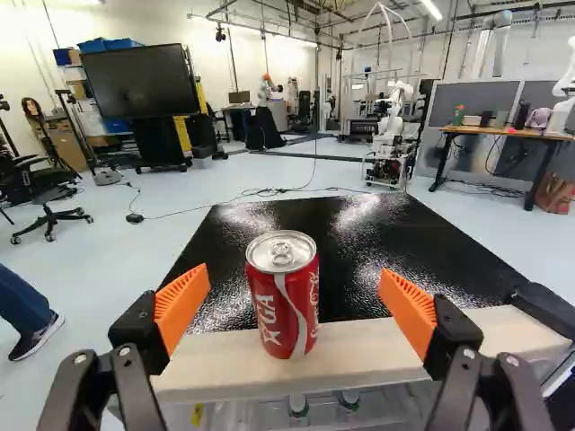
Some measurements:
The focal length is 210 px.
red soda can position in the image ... (x=283, y=296)
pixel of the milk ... can't see any milk
